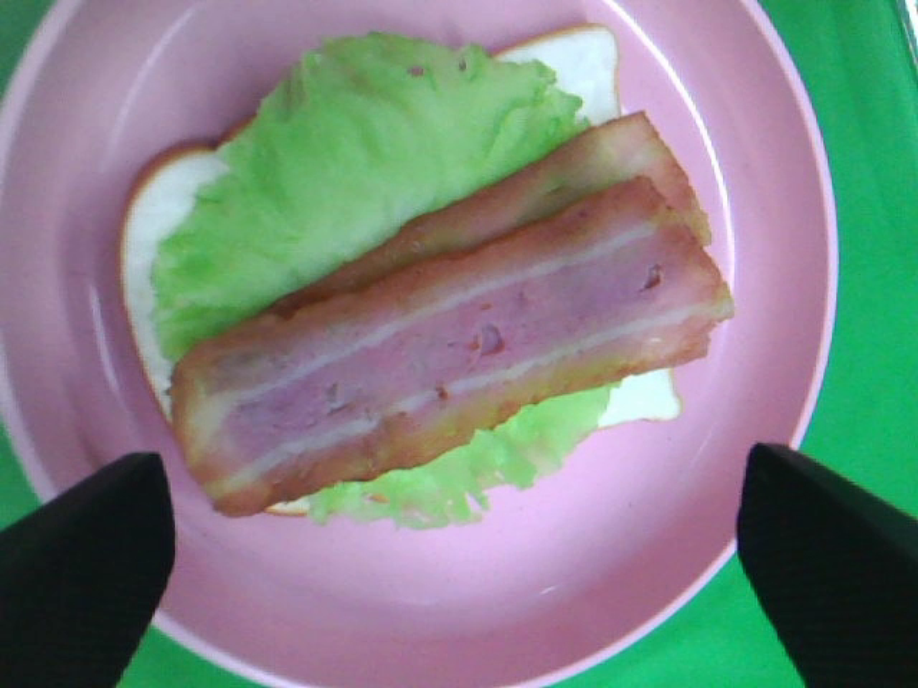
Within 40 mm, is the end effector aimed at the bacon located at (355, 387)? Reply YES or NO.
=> YES
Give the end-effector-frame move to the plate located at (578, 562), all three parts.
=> 37 mm to the right, 72 mm down, 69 mm forward
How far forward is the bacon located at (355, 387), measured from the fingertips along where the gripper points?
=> 46 mm
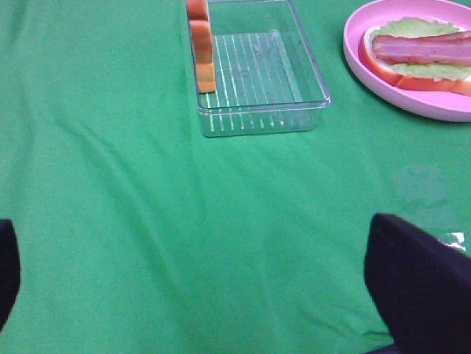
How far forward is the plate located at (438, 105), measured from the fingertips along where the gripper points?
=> 318 mm
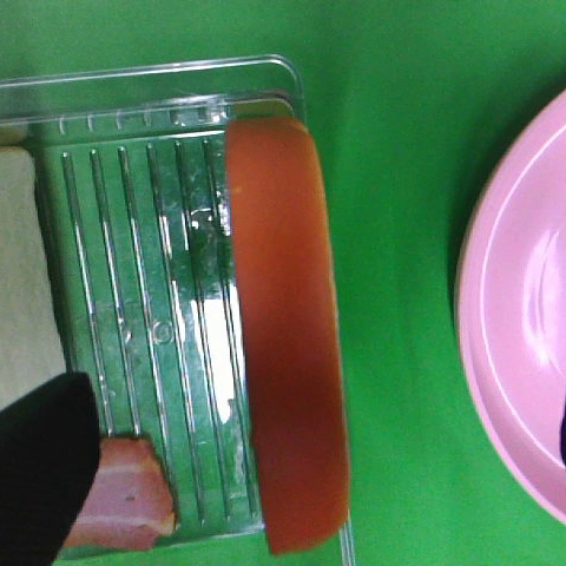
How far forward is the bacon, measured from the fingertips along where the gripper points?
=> 92 mm
